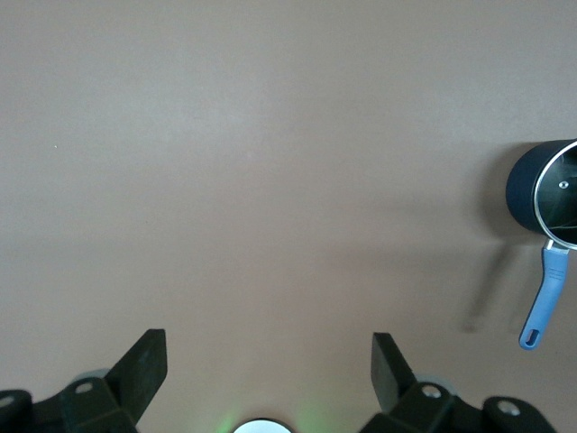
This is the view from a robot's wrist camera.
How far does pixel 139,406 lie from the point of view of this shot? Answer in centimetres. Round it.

12 cm

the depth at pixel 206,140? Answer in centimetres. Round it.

61 cm

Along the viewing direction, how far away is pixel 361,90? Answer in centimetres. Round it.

58 cm

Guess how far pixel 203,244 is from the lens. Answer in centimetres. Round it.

64 cm

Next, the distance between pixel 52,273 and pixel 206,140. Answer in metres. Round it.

0.40 m

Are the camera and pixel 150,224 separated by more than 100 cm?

no

